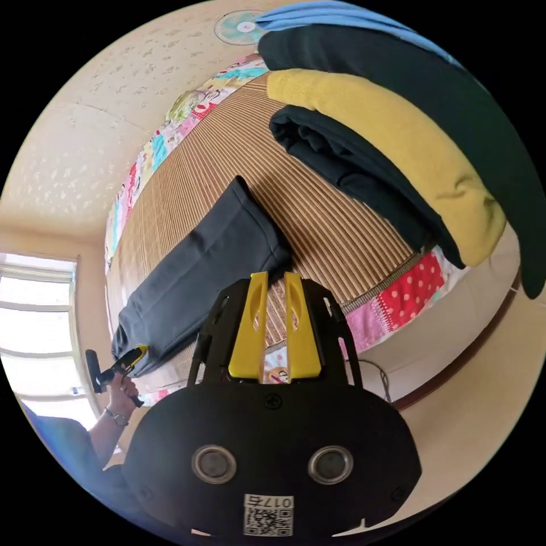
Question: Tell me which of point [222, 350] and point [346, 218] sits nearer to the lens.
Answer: point [222, 350]

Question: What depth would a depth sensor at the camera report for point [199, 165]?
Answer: 15.5 inches

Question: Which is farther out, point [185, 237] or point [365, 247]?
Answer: point [185, 237]

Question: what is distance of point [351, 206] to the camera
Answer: 8.6 inches

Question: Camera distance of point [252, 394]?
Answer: 1.8 inches

